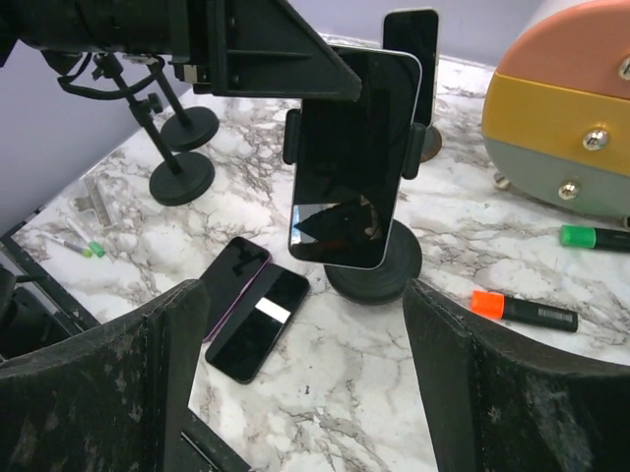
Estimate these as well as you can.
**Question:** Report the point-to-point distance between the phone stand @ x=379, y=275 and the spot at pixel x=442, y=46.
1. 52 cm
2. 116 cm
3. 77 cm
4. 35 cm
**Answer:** 1. 52 cm

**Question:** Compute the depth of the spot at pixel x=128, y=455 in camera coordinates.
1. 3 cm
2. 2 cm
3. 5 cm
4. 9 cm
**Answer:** 4. 9 cm

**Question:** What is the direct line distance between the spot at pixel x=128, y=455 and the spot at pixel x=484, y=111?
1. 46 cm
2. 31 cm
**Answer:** 1. 46 cm

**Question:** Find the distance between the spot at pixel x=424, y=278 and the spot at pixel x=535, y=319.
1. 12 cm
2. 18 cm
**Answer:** 1. 12 cm

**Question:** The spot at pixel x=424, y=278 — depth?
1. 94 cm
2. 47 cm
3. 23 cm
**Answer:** 2. 47 cm

